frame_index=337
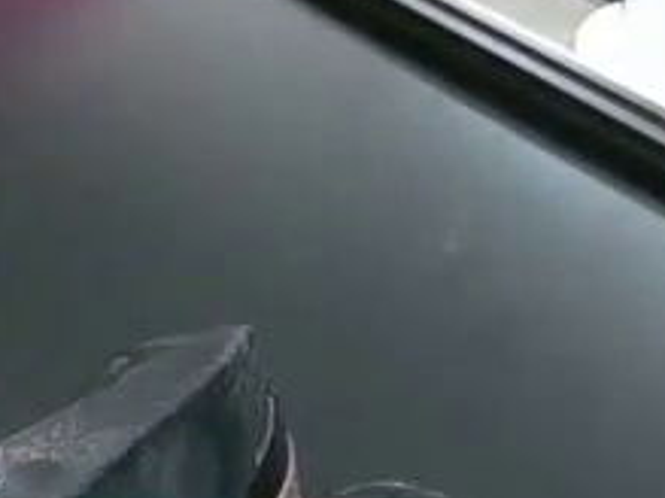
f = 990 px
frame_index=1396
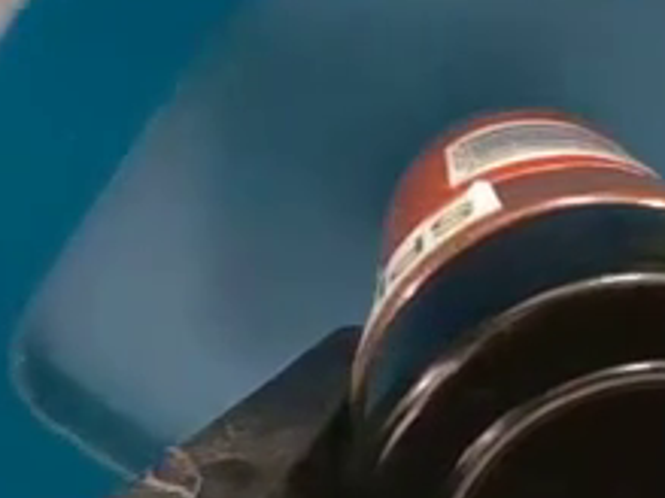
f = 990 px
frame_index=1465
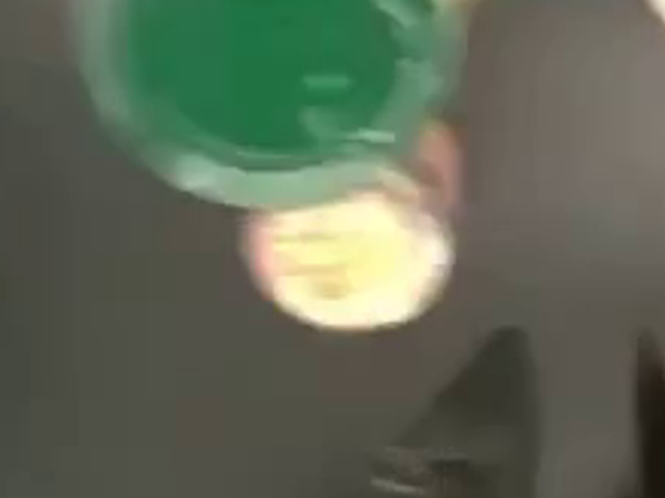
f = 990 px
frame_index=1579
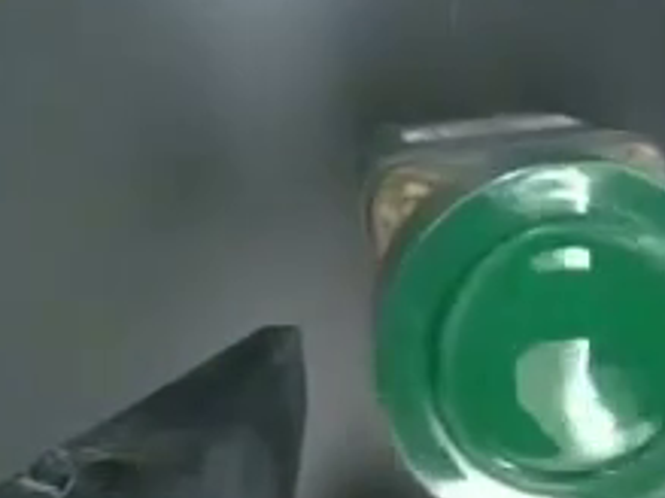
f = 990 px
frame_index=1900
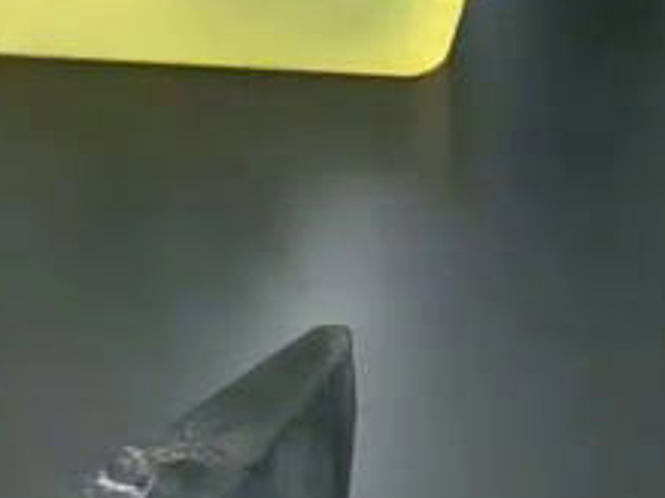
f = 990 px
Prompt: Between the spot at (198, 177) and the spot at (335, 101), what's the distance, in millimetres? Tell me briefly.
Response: About 60 mm apart.

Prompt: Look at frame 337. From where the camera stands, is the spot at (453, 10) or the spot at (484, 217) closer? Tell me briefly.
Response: The spot at (484, 217), it seems.

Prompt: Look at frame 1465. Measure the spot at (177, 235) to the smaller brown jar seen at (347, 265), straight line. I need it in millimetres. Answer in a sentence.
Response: I get 84 mm.

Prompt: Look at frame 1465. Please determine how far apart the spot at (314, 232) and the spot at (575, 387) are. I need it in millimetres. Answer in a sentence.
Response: The distance is about 111 mm.

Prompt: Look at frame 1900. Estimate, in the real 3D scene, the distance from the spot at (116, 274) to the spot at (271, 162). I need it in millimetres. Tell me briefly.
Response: Roughly 67 mm in a straight line.

